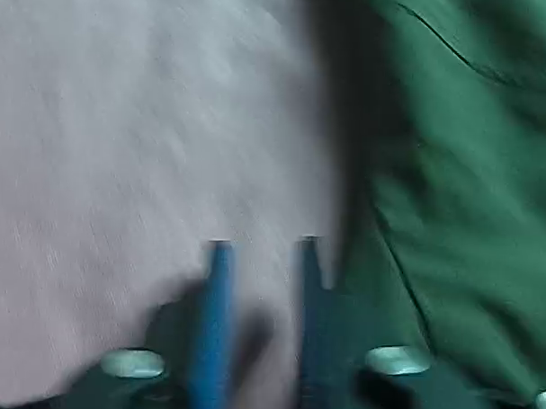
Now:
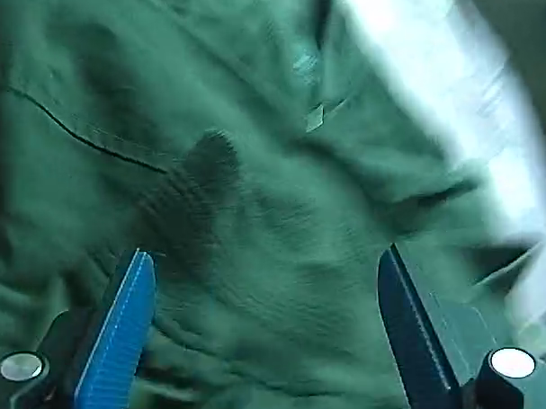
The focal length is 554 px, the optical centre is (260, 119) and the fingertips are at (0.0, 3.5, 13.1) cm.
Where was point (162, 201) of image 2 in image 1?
out of view
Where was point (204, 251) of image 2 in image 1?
out of view
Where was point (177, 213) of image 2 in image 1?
out of view
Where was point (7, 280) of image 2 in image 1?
[423, 217]
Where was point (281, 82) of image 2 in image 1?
out of view
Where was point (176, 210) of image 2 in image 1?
out of view
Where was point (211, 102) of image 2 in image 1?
out of view
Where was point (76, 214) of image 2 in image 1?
[485, 143]
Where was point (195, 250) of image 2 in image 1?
out of view
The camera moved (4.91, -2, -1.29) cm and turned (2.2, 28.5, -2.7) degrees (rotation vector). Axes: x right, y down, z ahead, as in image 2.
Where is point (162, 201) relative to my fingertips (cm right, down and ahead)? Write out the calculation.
In image 1: out of view, so can't triangulate
Depth by eye: about 22.2 cm
Right of the camera = (x - centre x) * depth / focal length = (162 - 260) * 22.2 / 554 = -3.9 cm
Down from the camera = (y - centre y) * depth / focal length = (201 - 119) * 22.2 / 554 = 3.3 cm
From the fingertips = (right, down, depth) - fingertips = (-3.9, 3.3, 22.2) - (0.0, 3.5, 13.1) = (-3.9, -0.2, 9.1) cm
Between the fingers? no
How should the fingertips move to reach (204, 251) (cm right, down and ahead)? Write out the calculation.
In image 1: out of view, so can't triangulate
Depth by eye: about 22.4 cm
Right of the camera = (x - centre x) * depth / focal length = (204 - 260) * 22.4 / 554 = -2.3 cm
Down from the camera = (y - centre y) * depth / focal length = (251 - 119) * 22.4 / 554 = 5.3 cm
From the fingertips = (right, down, depth) - fingertips = (-2.3, 5.3, 22.4) - (0.0, 3.5, 13.1) = (-2.3, 1.8, 9.3) cm
Between the fingers? no
